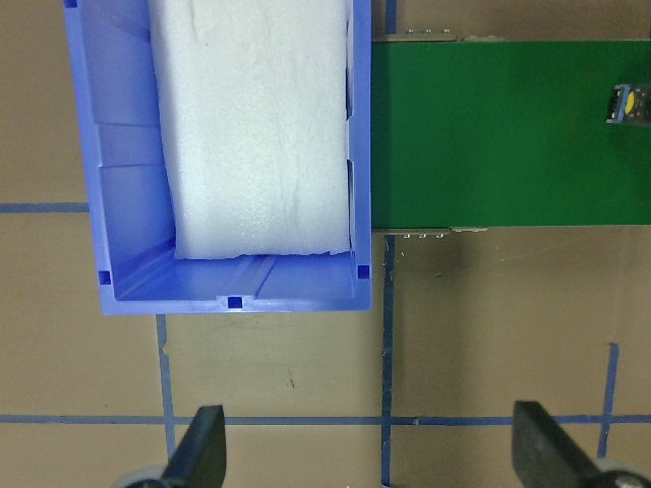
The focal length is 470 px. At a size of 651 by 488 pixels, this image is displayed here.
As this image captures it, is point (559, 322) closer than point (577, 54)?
No

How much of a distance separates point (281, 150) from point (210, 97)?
7.6cm

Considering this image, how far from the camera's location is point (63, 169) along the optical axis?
1.505ft

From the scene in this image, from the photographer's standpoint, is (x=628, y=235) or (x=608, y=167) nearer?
(x=608, y=167)

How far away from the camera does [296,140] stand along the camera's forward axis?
41.0cm

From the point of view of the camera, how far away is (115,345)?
49.7cm

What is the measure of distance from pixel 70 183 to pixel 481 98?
389 millimetres

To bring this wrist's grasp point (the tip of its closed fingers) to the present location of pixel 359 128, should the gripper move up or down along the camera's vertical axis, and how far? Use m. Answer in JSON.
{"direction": "up", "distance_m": 0.136}

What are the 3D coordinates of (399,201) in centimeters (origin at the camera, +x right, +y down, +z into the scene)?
(5.7, -3.4, 38.9)

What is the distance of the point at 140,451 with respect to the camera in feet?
1.72

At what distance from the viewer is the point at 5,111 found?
0.45 meters

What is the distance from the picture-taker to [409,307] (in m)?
0.48

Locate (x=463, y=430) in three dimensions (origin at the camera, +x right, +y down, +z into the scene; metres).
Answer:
(0.146, 0.205, 0.515)

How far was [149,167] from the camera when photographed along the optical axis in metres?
0.40

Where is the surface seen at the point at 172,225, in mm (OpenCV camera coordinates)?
(-146, -17, 435)

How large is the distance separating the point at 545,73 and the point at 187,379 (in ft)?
1.47

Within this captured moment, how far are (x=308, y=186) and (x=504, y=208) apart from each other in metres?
0.17

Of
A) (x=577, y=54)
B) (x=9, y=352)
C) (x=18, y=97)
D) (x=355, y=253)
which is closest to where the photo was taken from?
(x=355, y=253)

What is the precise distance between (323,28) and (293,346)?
307mm

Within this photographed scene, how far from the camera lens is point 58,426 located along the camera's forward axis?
0.52 meters

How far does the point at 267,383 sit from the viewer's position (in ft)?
1.66

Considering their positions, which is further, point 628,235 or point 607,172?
point 628,235

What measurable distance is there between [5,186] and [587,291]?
594mm

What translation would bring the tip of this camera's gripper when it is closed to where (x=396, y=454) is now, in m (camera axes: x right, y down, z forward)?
(0.062, 0.177, 0.361)

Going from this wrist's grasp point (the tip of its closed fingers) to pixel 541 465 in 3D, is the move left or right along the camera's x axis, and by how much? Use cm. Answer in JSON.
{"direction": "right", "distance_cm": 4.5}

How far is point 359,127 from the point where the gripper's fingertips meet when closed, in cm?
21.0

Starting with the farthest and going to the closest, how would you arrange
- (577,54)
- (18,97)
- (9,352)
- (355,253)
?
(9,352) > (18,97) > (577,54) > (355,253)
